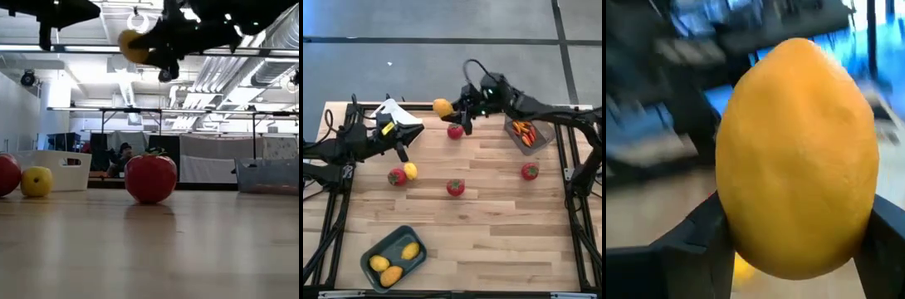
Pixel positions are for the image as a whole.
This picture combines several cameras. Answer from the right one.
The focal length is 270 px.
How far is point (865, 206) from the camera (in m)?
0.07
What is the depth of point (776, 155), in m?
0.07
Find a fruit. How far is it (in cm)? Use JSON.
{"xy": [794, 155], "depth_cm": 6.6}
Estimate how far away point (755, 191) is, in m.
0.07
